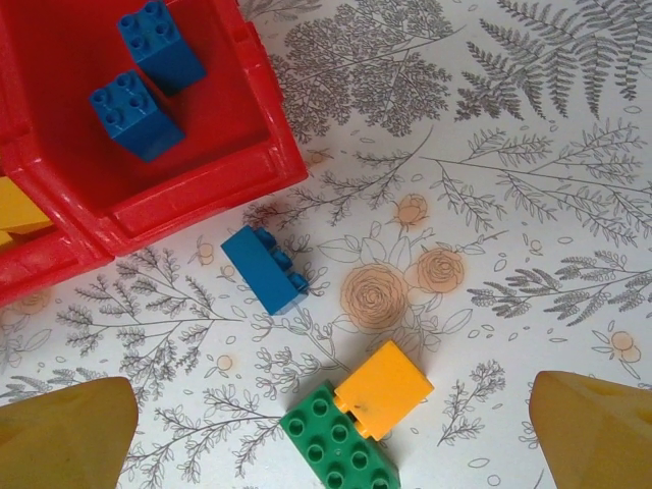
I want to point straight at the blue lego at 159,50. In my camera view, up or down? Up.
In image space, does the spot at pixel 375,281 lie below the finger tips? No.
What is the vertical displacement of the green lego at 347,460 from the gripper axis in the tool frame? Down by 11.4cm.
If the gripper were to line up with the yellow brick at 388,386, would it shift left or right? Right.
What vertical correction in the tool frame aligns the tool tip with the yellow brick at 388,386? Down by 7.4cm.
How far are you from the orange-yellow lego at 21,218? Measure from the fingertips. 23.0cm.
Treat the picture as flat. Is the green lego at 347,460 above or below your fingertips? Below.
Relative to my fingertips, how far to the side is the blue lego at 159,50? Left by 9.8cm.
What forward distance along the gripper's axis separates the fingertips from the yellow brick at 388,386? 7.7cm.
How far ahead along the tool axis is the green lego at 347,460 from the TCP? 6.6cm.
